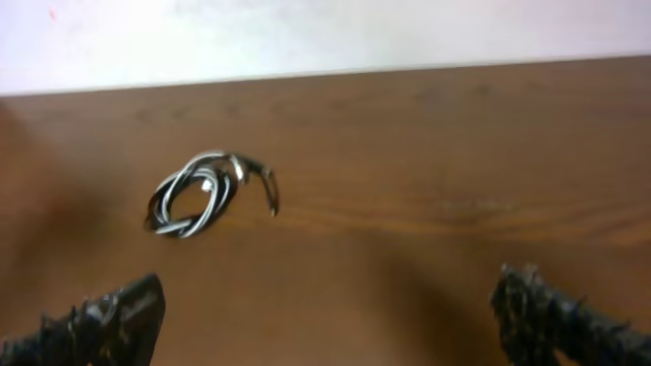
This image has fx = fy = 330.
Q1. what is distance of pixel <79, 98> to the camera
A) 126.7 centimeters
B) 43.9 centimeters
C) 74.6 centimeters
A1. C

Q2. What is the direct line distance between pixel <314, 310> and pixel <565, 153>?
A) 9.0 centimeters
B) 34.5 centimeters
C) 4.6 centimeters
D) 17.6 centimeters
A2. B

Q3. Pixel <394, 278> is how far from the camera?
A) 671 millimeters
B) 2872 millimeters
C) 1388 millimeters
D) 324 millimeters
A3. D

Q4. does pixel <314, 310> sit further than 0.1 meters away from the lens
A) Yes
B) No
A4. A

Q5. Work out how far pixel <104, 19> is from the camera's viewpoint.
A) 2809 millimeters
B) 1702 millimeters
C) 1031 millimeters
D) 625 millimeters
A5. D

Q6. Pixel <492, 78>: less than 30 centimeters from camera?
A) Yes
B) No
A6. B

